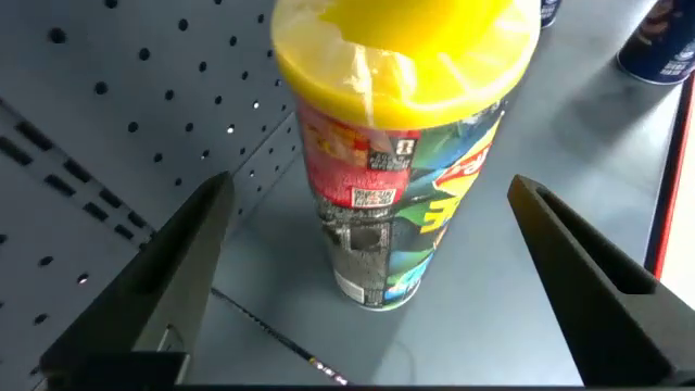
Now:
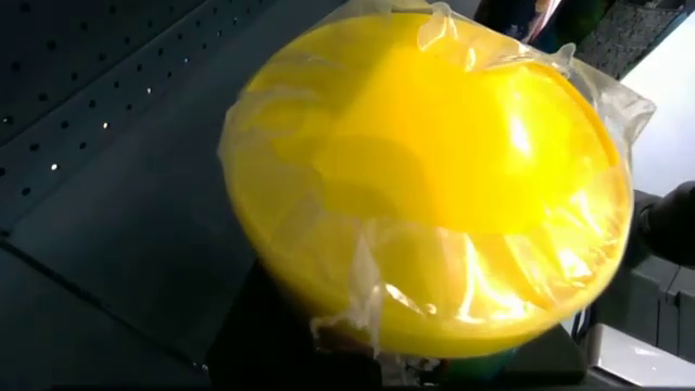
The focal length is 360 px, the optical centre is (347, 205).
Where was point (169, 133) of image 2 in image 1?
hidden
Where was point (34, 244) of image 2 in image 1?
[235, 297]
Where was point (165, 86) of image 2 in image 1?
hidden
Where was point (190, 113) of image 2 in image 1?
hidden
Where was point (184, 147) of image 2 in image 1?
hidden
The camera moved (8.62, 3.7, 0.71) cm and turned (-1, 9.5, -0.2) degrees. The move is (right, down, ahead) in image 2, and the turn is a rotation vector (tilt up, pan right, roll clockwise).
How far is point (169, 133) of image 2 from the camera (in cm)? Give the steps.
Same point in image 1: hidden, so can't triangulate
Estimated depth ≈ 30.1 cm
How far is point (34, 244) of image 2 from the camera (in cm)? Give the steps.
Same point in image 1: (235, 297)
Lens distortion: small
With the camera's turn undone = (235, 297) rotated by (1, -9.5, 0.2) degrees = (166, 296)
Disparity in x = 166 − 34 = 132 px
Pixels from centre = 166 − 347 = -181 px
Depth = (focal length × move right − pixels from centre × move ahead) ÷ disparity = (360 × 8.62 − (-181) × 0.71) ÷ 132 = (3103.2 − (-128.51)) ÷ 132 = 3231.71 ÷ 132 = 24.5 cm
